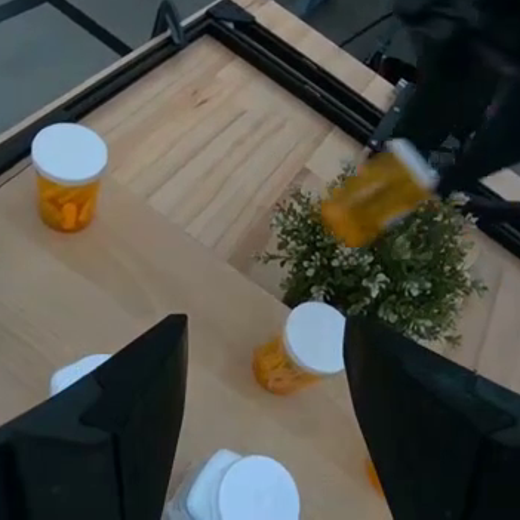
If this image were a map with north pointing up, which of the orange medicine bottle at <393, 184> or the round white cap at <313, 334> would lie further north?
Options: the round white cap | the orange medicine bottle
the orange medicine bottle
From the camera's viewpoint, should the round white cap at <313, 334> be moved left or right to close the sideways gap to the orange medicine bottle at <393, 184>?
Options: left | right
right
